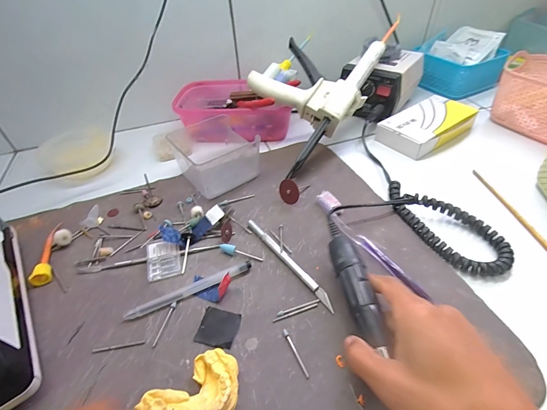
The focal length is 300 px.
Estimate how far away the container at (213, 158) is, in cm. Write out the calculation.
Opposite edges: (181, 172), (259, 136)
Physical span across the line of sight ≈ 12.1 cm
Span in pixels = √((259 - 181)² + (172 - 136)²) = 86 px
Distance from the camera = focal length × physical span / span in pixels = 300 × 12.1 / 86 = 42.2 cm
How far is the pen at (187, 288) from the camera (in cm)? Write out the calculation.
Opposite edges: (123, 318), (251, 264)
Physical span across the line of sight ≈ 13.6 cm
Span in pixels = √((251 - 123)² + (318 - 264)²) = 139 px
Distance from the camera = focal length × physical span / span in pixels = 300 × 13.6 / 139 = 29.4 cm
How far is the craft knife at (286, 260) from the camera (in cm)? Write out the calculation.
Opposite edges: (248, 221), (333, 309)
Physical span across the line of sight ≈ 12.9 cm
Span in pixels = √((333 - 248)² + (309 - 221)²) = 122 px
Distance from the camera = focal length × physical span / span in pixels = 300 × 12.9 / 122 = 31.7 cm
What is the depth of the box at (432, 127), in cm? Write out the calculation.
Opposite edges: (388, 147), (470, 105)
Physical span across the line of sight ≈ 14.4 cm
Span in pixels = √((470 - 388)² + (147 - 105)²) = 92 px
Distance from the camera = focal length × physical span / span in pixels = 300 × 14.4 / 92 = 47.0 cm
